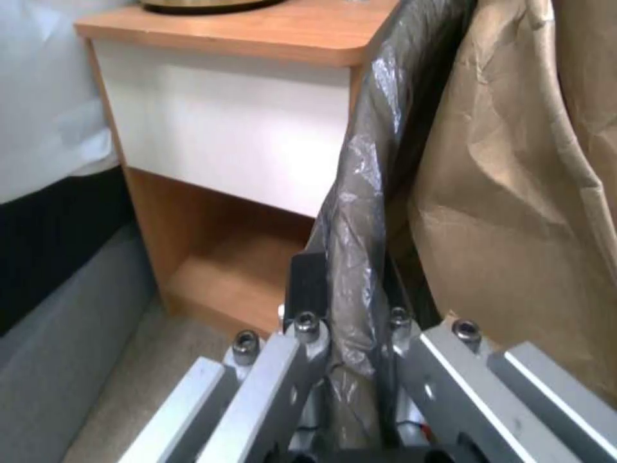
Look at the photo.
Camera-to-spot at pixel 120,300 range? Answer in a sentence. It's 57.9 cm away.
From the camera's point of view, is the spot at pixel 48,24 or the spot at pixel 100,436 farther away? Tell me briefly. Farther: the spot at pixel 100,436
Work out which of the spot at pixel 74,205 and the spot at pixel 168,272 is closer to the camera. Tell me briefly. Should be the spot at pixel 74,205.
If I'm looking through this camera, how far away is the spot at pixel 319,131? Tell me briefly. Maybe 34.2 cm.
